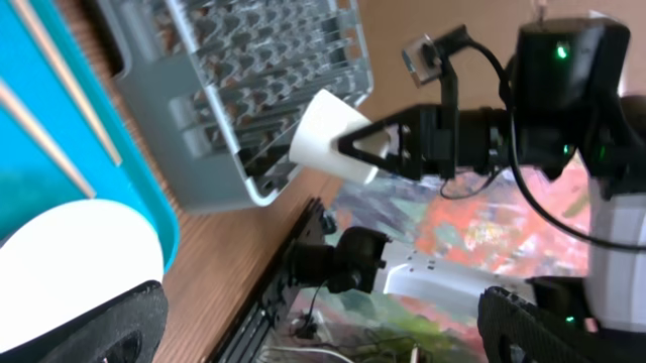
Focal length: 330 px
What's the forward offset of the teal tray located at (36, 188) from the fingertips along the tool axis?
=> roughly 154 mm
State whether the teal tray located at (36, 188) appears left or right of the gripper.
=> left
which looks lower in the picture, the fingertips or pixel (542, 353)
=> pixel (542, 353)
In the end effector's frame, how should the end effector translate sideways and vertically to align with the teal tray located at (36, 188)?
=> left by 224 mm, down by 43 mm
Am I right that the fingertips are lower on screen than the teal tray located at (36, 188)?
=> yes
